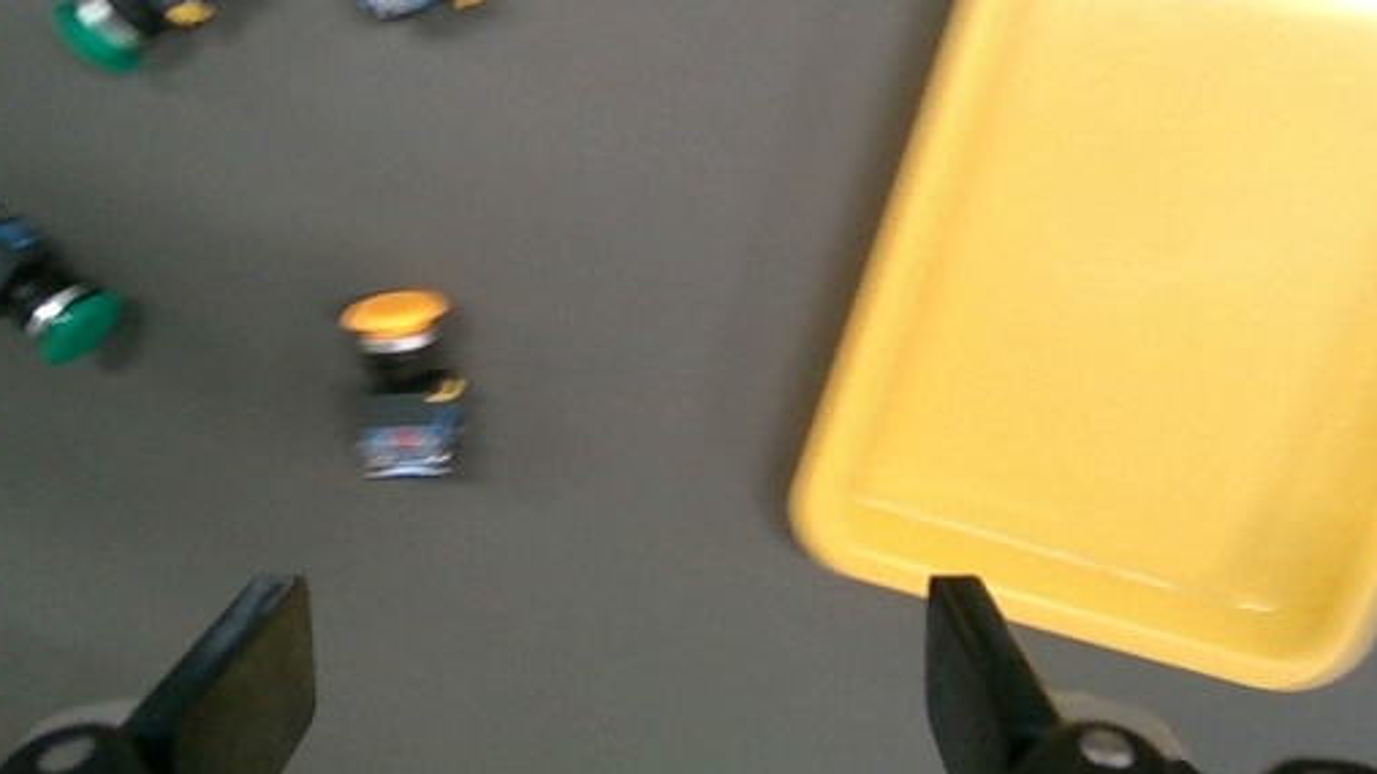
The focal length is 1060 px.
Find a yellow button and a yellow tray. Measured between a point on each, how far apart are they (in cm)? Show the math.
Yellow button: pixel (397, 313), depth ~ 45.4 cm
Yellow tray: pixel (1188, 321), depth ~ 46.5 cm
Offset across the image ~ 34.8 cm
Depth offset = 46.5 - 45.4 = 1.1 cm
Straight-line distance = sqrt(offset across the image**2 + depth offset**2) = sqrt(34.8**2 + 1.1**2) = 34.8 cm
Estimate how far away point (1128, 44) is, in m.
0.441
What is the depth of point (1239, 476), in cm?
48.0
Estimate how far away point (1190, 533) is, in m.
0.486
